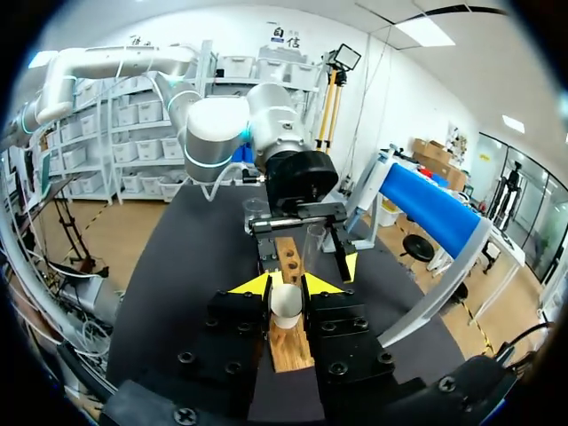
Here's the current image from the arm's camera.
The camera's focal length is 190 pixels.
Find the distance between pixel (x=430, y=107) and the camera.
(1) 1.29 meters
(2) 0.71 meters
(3) 0.39 meters
(4) 2.35 meters
(4)
Please report the distance between the lens and pixel (x=287, y=74).
(1) 0.49 meters
(2) 0.27 meters
(3) 0.87 meters
(4) 1.55 meters
(4)
Camera-to-pixel (x=253, y=215) range?
(1) 0.46 meters
(2) 0.19 meters
(3) 0.72 meters
(4) 0.30 meters
(1)
Estimate the camera's range to pixel (x=280, y=248).
(1) 0.62 meters
(2) 0.35 meters
(2)
Depth reading at pixel (x=292, y=71)?
(1) 0.32 meters
(2) 1.47 meters
(3) 0.68 meters
(2)
What's the camera depth reading for pixel (x=411, y=78)?
(1) 1.34 meters
(2) 0.88 meters
(3) 2.05 meters
(4) 0.57 meters
(3)
Work out how far pixel (x=292, y=71) is from pixel (x=287, y=74).
(1) 0.15 meters
(2) 0.04 meters
(3) 0.06 meters
(4) 0.10 meters
(4)
